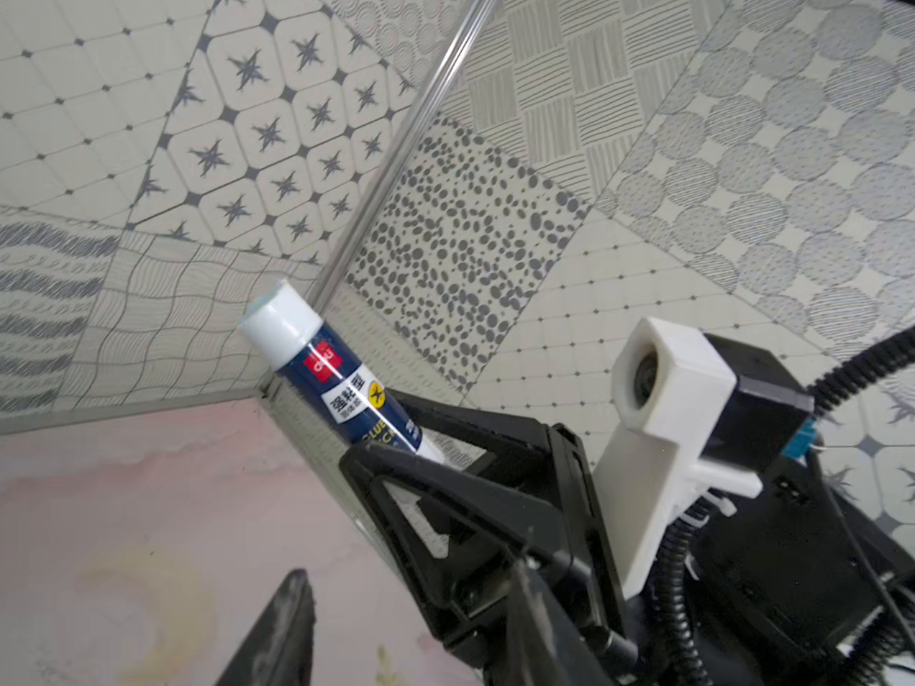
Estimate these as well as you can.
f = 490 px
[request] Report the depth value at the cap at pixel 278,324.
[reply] 16.1 cm
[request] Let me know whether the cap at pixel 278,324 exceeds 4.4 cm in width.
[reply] nope
